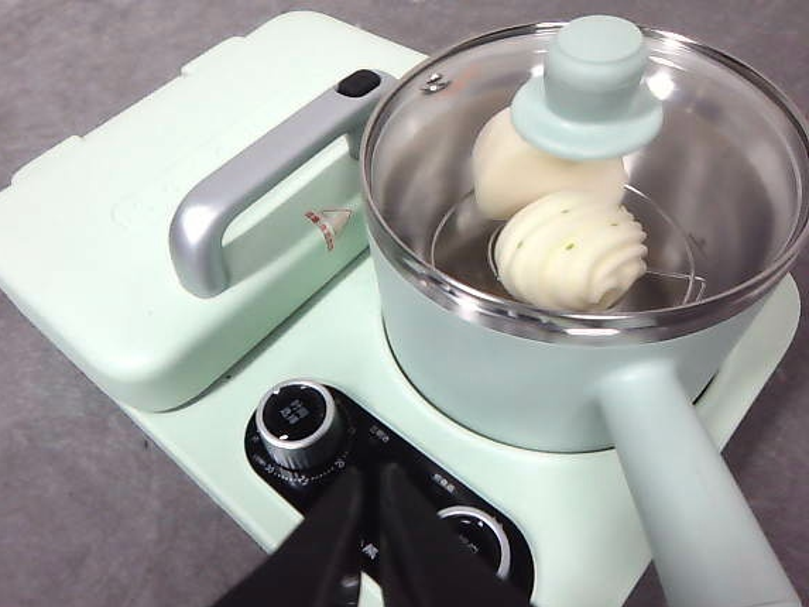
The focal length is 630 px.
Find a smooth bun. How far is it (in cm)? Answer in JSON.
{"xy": [516, 168], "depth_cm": 26.8}
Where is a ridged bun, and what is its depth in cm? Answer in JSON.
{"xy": [569, 253], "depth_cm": 23.9}
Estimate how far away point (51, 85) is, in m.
0.555
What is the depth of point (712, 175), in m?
0.256
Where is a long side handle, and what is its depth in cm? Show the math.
Pixel: (689, 510)
Endpoints: (647, 536), (739, 490)
Span in the image = √((739 − 647)² + (536 − 490)²) = 103 px
Physical span ≈ 2.8 cm
Depth = focal length × physical span / span in the image = 630 × 2.8 / 103 = 17.1 cm
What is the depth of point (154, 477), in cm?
33.0
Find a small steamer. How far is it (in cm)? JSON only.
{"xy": [569, 325], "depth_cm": 19.3}
